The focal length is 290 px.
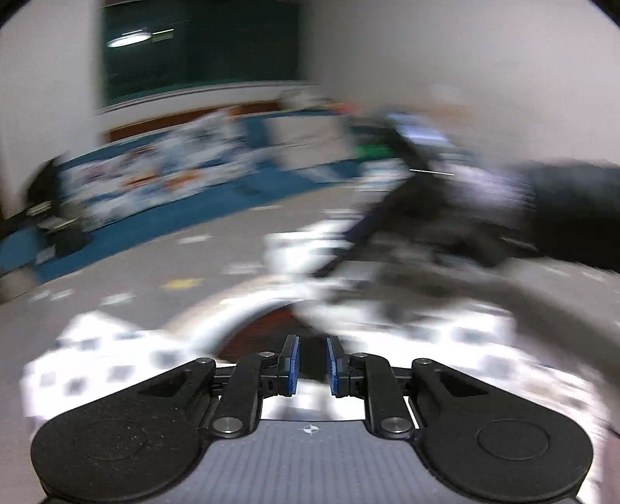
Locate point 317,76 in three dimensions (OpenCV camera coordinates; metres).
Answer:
(0.045, -2.039, 2.513)

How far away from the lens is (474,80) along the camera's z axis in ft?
4.518

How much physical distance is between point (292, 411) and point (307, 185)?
1523mm

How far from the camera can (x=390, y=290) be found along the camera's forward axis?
0.304 meters

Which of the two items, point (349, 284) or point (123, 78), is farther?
point (123, 78)

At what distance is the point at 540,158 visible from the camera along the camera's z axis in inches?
49.11

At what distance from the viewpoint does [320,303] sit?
0.961 ft

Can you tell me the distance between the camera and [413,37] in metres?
1.543

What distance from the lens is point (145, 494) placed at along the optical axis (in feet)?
0.108

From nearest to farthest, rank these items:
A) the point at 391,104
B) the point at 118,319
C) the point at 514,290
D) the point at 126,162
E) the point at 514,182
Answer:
the point at 514,182
the point at 118,319
the point at 514,290
the point at 126,162
the point at 391,104

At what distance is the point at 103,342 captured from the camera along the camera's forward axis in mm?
231

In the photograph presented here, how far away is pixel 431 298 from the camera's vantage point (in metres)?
0.293

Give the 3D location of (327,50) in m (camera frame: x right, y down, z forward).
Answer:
(0.147, -2.196, 2.242)

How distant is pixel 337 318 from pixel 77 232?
52.45 inches

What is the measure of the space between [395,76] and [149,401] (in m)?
2.498

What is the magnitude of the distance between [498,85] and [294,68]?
6.790 feet

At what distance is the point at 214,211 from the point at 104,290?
106.6cm

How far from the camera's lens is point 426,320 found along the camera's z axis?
267mm

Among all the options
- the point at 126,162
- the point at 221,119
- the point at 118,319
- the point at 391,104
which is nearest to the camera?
the point at 118,319

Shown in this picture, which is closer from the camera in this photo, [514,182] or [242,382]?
[242,382]

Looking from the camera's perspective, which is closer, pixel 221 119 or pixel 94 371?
pixel 94 371

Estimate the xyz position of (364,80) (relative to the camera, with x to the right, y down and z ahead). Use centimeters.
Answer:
(45.6, -168.2, 210.1)

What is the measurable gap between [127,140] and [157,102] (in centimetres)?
70.6
